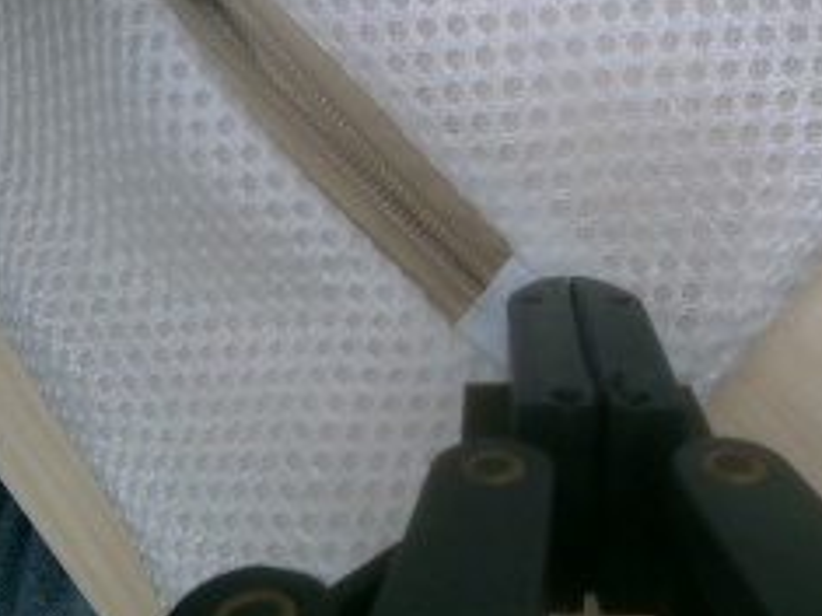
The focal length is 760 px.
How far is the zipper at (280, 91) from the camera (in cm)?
11.6
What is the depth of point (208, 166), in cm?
11.5
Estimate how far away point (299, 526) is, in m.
0.109
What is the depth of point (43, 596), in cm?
17.6
